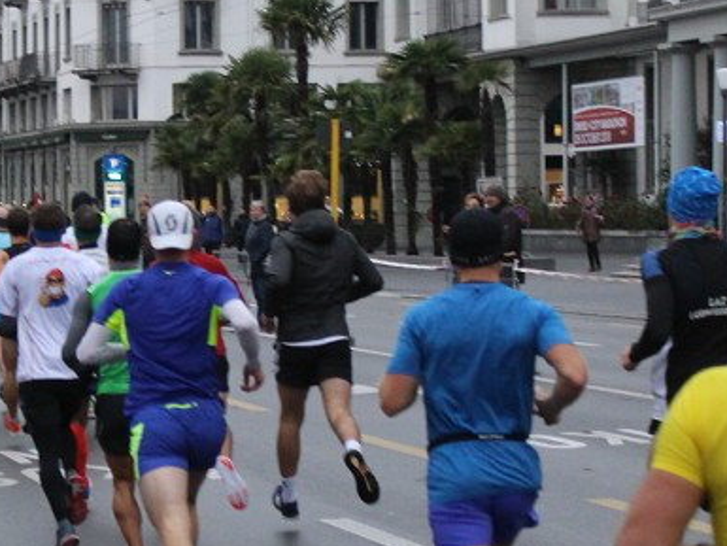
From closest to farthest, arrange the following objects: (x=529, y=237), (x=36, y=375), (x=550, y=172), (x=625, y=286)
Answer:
(x=36, y=375), (x=625, y=286), (x=529, y=237), (x=550, y=172)

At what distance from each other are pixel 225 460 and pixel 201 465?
623mm

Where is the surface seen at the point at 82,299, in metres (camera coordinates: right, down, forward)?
(-1.19, 0.11, 10.20)

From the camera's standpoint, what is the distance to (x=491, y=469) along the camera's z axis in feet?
24.9

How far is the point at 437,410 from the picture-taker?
25.1 ft

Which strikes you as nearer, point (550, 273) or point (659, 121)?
point (550, 273)

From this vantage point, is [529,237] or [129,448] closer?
[129,448]

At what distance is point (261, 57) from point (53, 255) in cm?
5885

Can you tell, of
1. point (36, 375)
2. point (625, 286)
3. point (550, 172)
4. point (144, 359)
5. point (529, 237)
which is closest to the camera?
point (144, 359)

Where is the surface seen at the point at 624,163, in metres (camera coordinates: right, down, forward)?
(6.61, -2.79, 62.97)

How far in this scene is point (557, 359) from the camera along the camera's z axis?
762 centimetres

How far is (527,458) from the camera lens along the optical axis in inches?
302

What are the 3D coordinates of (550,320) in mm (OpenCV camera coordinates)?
(587, 150, 7774)

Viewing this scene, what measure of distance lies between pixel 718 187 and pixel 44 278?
519cm

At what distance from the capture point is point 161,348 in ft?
31.5

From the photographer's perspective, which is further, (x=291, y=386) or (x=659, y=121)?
(x=659, y=121)

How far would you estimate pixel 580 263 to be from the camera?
5350 cm

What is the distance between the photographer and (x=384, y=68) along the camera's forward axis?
67.0m

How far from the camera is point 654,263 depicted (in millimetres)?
9263

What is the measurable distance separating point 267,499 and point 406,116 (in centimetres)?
4916

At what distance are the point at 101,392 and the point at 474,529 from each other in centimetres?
402

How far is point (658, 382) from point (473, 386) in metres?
2.07

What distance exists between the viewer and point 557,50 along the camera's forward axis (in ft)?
217
